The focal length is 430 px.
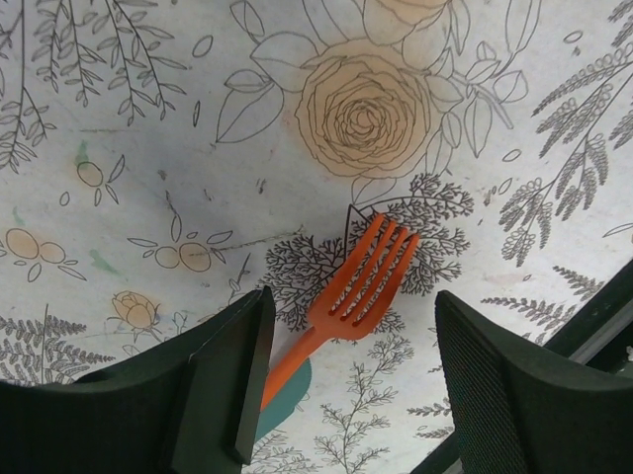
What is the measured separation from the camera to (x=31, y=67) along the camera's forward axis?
0.413 feet

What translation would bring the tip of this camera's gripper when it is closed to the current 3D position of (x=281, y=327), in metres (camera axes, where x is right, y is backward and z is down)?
(-0.026, -0.023, 0.016)

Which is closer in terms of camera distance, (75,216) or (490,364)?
(490,364)

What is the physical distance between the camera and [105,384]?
66 millimetres

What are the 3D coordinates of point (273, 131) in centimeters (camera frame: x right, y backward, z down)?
(-1.2, -12.8, -3.1)

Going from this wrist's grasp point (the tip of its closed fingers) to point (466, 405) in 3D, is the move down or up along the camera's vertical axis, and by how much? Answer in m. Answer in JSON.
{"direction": "down", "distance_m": 0.022}

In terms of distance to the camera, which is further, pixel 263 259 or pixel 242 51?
pixel 263 259

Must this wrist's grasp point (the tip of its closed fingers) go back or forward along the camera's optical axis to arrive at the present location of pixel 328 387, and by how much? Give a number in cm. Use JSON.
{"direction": "forward", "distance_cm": 4.1}

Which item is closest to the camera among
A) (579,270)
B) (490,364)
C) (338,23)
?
(490,364)

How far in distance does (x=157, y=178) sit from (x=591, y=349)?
180mm

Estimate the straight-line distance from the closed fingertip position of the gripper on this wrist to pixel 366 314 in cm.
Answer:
0.8

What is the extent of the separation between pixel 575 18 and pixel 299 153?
0.272 ft

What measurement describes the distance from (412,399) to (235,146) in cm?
13.5

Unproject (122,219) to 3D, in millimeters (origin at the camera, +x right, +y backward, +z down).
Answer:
(-65, -151, -6)

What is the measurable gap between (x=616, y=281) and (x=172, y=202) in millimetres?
164

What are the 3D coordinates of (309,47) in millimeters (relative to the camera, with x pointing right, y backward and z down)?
(-2, -115, -51)

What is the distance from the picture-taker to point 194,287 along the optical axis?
164 mm

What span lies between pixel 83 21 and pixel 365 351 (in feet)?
0.473

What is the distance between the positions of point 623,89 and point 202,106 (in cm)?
12.0

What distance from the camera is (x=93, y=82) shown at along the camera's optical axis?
0.126 metres

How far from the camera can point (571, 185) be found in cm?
12.7

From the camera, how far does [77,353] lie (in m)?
0.190

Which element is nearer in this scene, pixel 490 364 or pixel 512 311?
pixel 490 364

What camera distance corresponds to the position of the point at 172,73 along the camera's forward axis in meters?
0.122

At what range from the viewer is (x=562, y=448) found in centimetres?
5.5

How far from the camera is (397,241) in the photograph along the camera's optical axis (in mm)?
141

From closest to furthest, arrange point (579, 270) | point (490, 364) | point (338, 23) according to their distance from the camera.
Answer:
point (490, 364) < point (338, 23) < point (579, 270)
